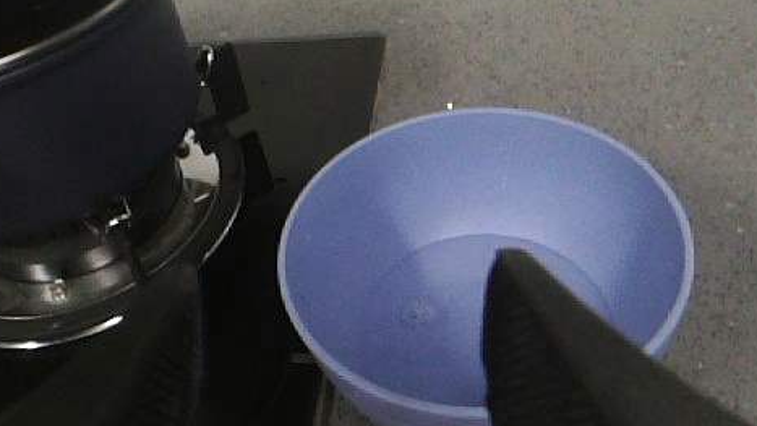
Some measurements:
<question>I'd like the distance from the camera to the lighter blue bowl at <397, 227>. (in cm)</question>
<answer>36.7 centimeters</answer>
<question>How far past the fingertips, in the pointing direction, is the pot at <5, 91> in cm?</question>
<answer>18.8 centimeters</answer>
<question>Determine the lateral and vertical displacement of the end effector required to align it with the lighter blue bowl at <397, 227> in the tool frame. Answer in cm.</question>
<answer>right by 2.7 centimeters, down by 11.4 centimeters</answer>
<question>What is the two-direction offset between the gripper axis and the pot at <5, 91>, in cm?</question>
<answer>left by 12.7 centimeters, down by 3.3 centimeters</answer>
